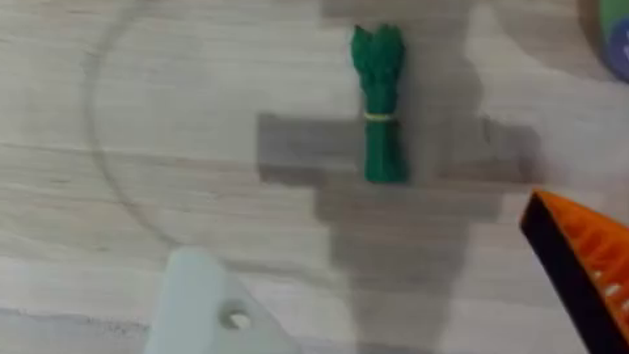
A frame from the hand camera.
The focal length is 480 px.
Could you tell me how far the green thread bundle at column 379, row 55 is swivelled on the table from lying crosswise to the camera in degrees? 84
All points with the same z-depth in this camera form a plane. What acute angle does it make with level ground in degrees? 8
